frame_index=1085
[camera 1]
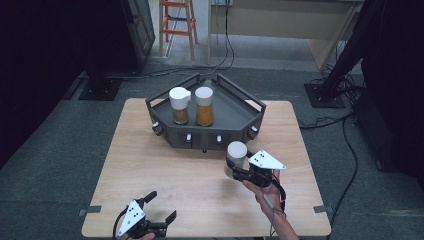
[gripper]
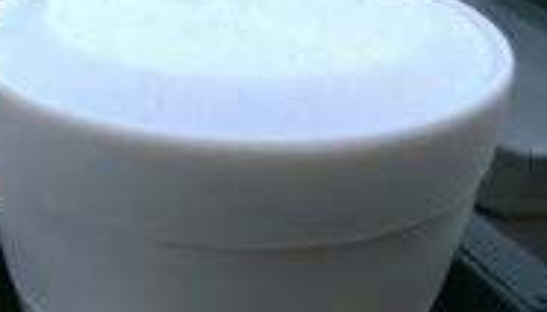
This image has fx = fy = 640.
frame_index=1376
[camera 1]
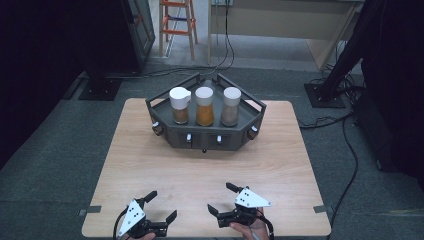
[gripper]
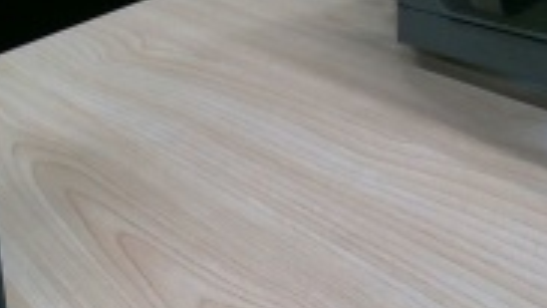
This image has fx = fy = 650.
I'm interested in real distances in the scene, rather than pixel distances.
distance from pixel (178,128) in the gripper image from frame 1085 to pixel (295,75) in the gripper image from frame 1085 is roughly 1.6 cm
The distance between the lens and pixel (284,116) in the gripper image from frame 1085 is 5.7 cm.
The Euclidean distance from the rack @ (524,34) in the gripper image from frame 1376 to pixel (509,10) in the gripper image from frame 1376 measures 1.9 cm.
